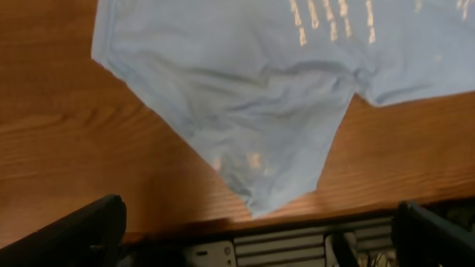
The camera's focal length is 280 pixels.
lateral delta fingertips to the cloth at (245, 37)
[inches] Left 0.8 inches
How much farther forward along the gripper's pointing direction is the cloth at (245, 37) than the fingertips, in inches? Around 11.2 inches
